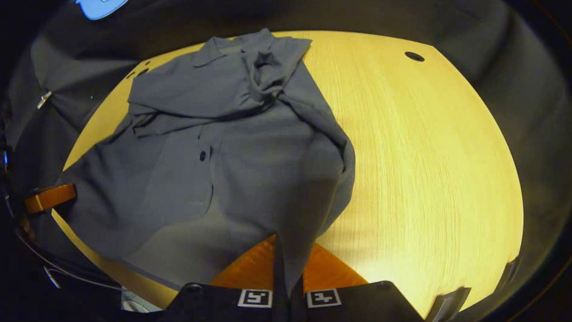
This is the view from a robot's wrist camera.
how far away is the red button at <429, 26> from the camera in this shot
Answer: I can't spot any red button.
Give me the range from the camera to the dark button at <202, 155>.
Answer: Roughly 0.244 metres
